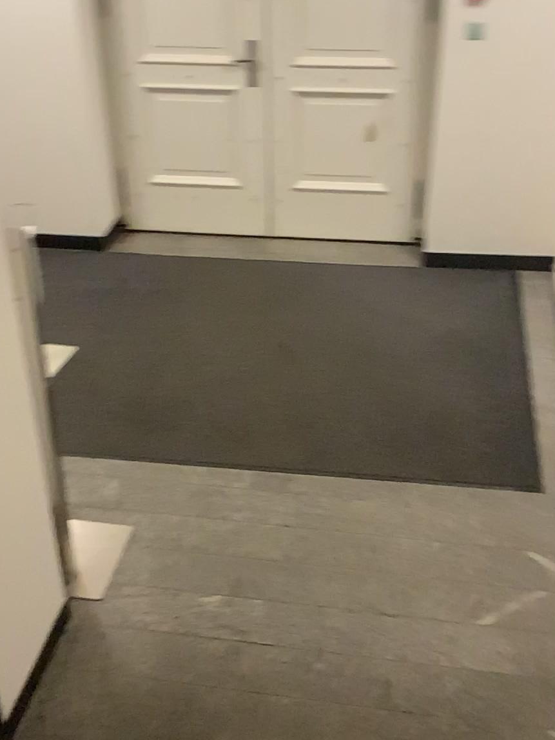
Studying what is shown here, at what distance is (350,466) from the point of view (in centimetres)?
422

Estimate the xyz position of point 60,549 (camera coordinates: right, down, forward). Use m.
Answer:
(-0.75, 0.62, 3.53)

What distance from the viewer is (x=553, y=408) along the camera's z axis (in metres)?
4.58

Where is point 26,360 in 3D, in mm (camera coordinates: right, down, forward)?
(-746, -28, 3030)

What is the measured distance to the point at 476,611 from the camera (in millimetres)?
3529

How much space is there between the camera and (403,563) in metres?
3.74

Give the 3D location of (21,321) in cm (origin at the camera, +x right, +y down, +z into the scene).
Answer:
(-76, -14, 303)

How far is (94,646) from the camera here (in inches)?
133

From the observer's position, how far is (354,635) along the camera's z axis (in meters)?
3.44

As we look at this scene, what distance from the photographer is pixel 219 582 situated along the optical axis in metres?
3.66

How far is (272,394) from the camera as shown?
4.72 metres

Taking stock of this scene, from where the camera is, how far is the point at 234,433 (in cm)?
445
